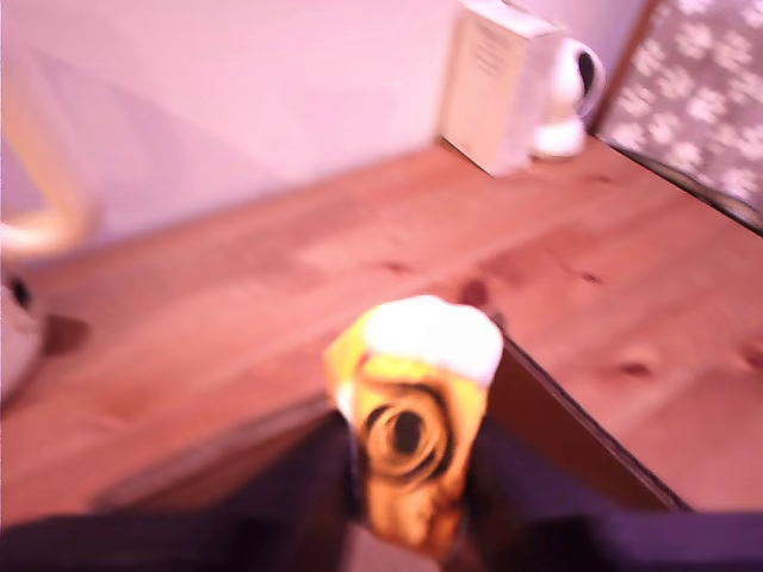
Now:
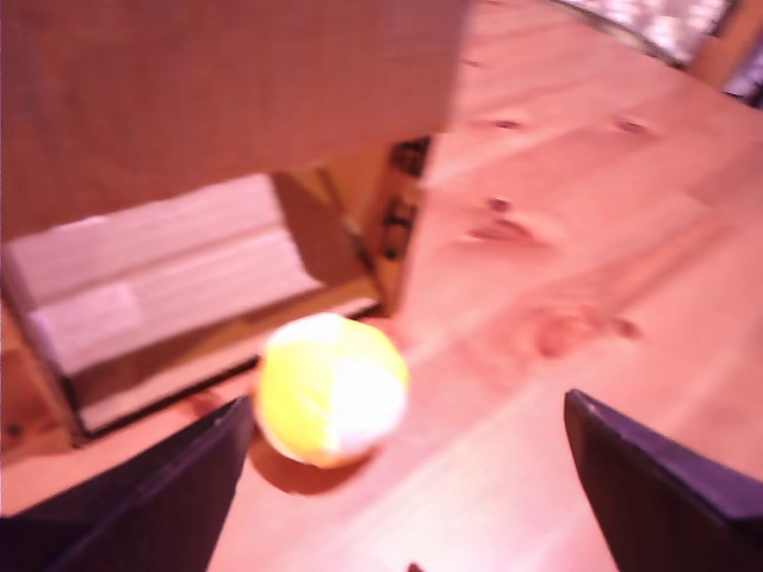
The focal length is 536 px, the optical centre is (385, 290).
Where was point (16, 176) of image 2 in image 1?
out of view
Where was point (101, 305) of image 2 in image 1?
out of view
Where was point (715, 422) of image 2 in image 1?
out of view
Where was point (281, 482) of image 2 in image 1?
out of view
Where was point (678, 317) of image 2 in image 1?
out of view
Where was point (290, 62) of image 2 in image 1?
out of view
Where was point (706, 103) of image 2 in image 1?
out of view
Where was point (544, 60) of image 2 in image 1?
[658, 260]
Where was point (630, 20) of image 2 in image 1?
[742, 195]
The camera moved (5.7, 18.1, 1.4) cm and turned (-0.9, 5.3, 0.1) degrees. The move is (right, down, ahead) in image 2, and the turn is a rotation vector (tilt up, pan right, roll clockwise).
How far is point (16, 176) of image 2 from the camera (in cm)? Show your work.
Same point in image 1: out of view, so can't triangulate
Depth by eye: about 12.0 cm
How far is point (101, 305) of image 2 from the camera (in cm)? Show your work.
Same point in image 1: out of view, so can't triangulate
Depth by eye: about 20.9 cm
